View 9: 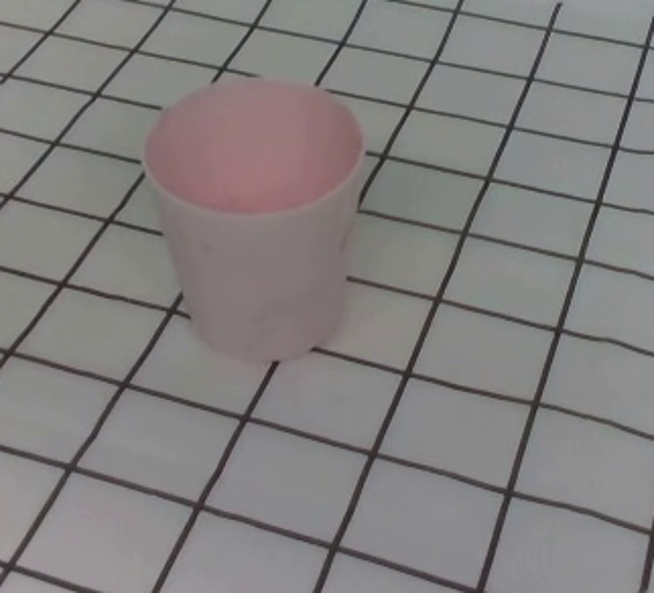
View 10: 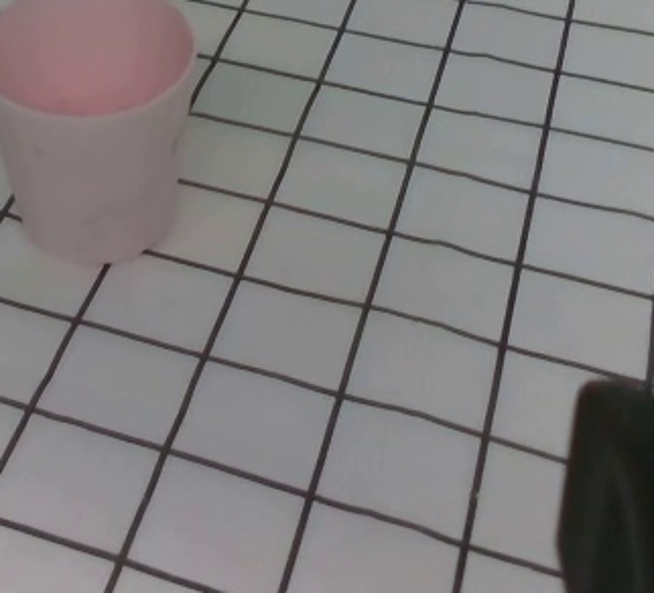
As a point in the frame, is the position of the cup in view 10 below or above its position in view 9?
above
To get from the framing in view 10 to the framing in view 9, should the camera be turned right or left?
left
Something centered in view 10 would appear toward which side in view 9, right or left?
right
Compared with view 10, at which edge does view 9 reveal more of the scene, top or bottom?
top
